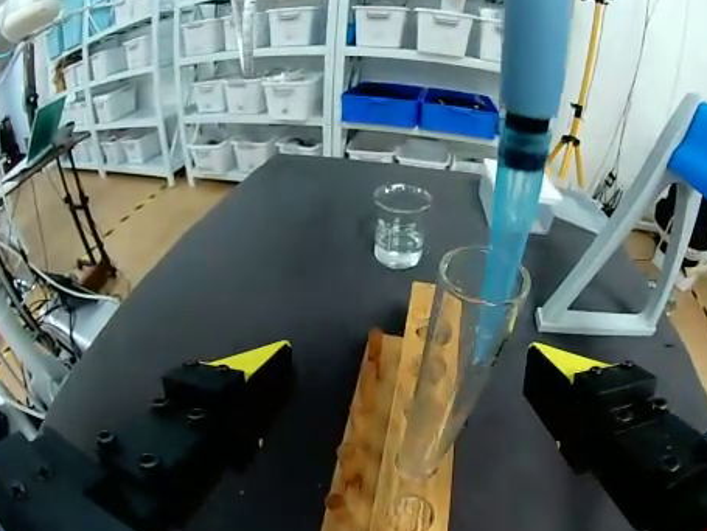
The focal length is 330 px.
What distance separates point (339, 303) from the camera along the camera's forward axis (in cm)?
34.5

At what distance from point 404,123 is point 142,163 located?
2.325 meters

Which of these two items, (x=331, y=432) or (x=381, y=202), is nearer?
(x=331, y=432)

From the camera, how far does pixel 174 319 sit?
0.321 meters

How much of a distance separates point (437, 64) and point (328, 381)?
2.193 meters

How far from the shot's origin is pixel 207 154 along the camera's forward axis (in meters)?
2.018

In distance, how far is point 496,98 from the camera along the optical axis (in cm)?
185.8

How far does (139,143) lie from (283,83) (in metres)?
1.647

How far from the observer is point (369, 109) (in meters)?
1.575

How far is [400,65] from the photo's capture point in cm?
190.9

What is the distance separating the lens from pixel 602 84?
1508 mm

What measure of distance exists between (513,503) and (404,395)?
133 millimetres

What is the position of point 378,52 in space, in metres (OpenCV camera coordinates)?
(0.088, -1.094, 1.432)

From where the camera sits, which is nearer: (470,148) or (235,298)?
(235,298)

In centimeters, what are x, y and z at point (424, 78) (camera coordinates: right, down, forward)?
(44.7, -126.5, 192.2)

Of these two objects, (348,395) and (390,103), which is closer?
(348,395)

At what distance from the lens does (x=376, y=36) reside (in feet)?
4.627

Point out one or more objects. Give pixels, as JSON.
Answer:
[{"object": "clear test tube", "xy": [452, 384]}, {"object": "rack", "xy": [383, 524]}]
